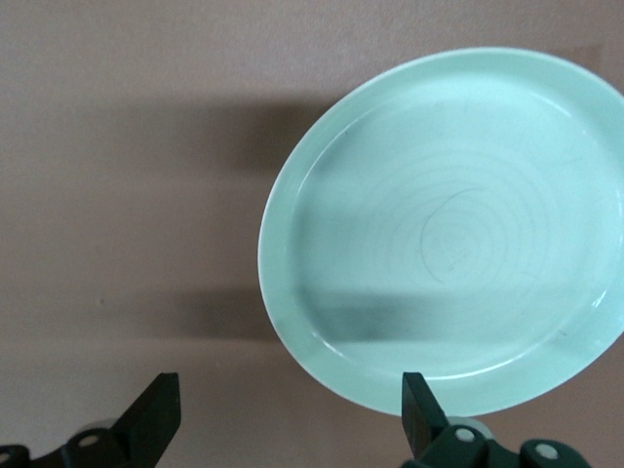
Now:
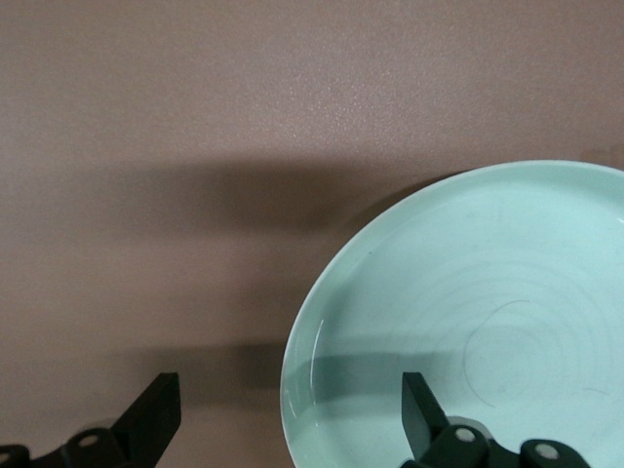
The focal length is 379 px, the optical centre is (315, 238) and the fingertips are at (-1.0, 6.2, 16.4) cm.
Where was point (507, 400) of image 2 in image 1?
[455, 277]
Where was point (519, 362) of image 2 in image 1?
[468, 244]
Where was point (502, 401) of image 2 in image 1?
[450, 278]
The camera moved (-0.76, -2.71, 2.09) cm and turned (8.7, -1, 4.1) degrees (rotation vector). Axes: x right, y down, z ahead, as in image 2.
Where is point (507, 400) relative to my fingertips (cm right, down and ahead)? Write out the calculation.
In image 1: (455, 277)
Lens distortion: small
Corrected for the turn = (455, 277) rotated by (-8.7, 1, -4.1) degrees = (471, 326)
Shift in y = 326 − 400 = -74 px
Pixels from centre = 326 − 238 = 88 px
Depth = (focal length × move down − pixels from centre × move ahead) / shift = (379 × (-2.71) − 88 × 2.09) / (-74) = (-1027.09 − 183.92) / (-74) = -1211.01 / (-74) = 16.4 cm
Right of the camera = (x − centre x) × depth / focal length = (507 − 315) × 16.4 / 379 = 8.3 cm
Down from the camera = (y − centre y) × depth / focal length = (400 − 238) × 16.4 / 379 = 7.0 cm
From the fingertips = (right, down, depth) − fingertips = (8.3, 7.0, 16.4) − (-1.0, 6.2, 16.4) = (9.3, 0.8, 0.0) cm
If I closed now, would that point be between the fingertips? no
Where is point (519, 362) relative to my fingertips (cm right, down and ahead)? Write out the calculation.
In image 1: (468, 244)
Lens distortion: small
Corrected for the turn = (468, 244) rotated by (-8.7, 1, -4.1) degrees = (480, 291)
Shift in y = 291 − 362 = -71 px
Pixels from centre = 291 − 238 = 53 px
Depth = (focal length × move down − pixels from centre × move ahead) / shift = (379 × (-2.71) − 53 × 2.09) / (-71) = (-1027.09 − 110.77) / (-71) = -1137.86 / (-71) = 16.0 cm
Right of the camera = (x − centre x) × depth / focal length = (519 − 315) × 16.0 / 379 = 8.6 cm
Down from the camera = (y − centre y) × depth / focal length = (362 − 238) × 16.0 / 379 = 5.2 cm
From the fingertips = (right, down, depth) − fingertips = (8.6, 5.2, 16.0) − (-1.0, 6.2, 16.4) = (9.6, -1.0, -0.4) cm
If I closed now, would that point be between the fingertips? no
